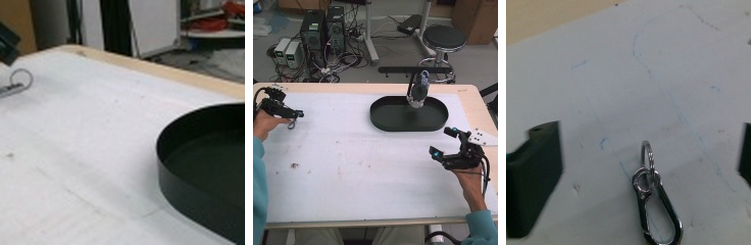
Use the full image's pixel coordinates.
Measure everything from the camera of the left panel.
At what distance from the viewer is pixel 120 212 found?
0.31 meters

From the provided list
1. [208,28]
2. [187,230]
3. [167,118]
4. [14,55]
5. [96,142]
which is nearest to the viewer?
[187,230]

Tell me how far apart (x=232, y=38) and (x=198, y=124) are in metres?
2.74

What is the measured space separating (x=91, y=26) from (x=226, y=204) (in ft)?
6.41

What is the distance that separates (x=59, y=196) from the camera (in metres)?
0.34

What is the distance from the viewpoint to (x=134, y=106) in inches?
19.32

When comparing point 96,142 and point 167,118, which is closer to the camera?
point 96,142

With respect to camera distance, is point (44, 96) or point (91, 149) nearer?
point (91, 149)

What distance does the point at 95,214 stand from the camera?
310mm

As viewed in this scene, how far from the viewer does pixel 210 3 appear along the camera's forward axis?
3.16 m

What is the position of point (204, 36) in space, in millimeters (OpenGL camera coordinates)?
(551, 575, -2891)

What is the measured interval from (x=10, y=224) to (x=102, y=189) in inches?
3.01

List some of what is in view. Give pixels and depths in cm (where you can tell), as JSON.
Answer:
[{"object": "clip", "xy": [10, 87], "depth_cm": 57.6}, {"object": "black oval tray", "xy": [212, 192]}]

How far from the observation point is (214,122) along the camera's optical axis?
39.5 cm

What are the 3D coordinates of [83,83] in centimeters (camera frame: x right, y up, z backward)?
(-5.3, 5.3, -58.4)

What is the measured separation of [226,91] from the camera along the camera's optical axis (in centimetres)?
56.6

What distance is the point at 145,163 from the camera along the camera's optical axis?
0.37m

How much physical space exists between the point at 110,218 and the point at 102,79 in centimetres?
31.8
